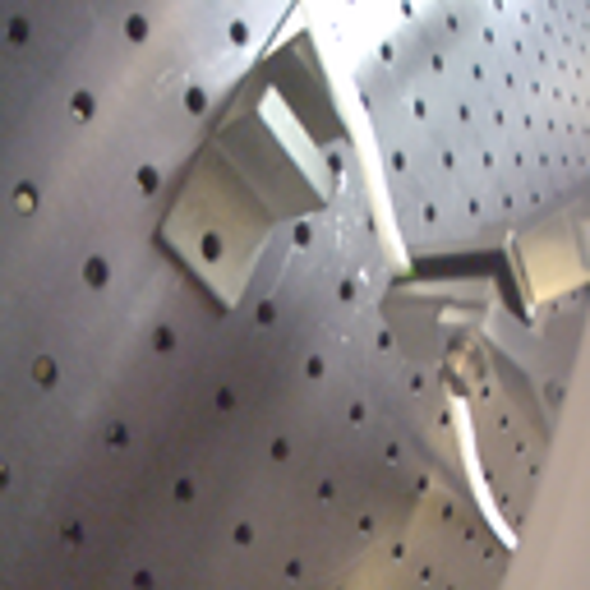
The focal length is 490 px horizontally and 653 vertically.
Prompt: how about the spot at pixel <163, 218>, is it farther than 30 cm from the camera
Return a boolean.
Response: false

Prompt: distance between the clip located at <255, 172> and the spot at pixel <163, 218>? Answer in a sentence.
Response: They're about 2.8 cm apart.

Prompt: please estimate depth for the spot at pixel <444, 159>
Answer in a sentence.
Response: I'd estimate 21.3 cm.

Prompt: Is the clip located at <255, 172> more distant from the camera than 7.2 cm? Return a boolean.
Response: true

Prompt: what is distance of the spot at pixel <11, 297> to the camera
Tell me briefly.
Response: Maybe 10.8 cm.

Prompt: Please determine how far apart the spot at pixel <394, 546> and the spot at pixel <486, 103> are. Tell me briefly.
Response: roughly 16.7 cm

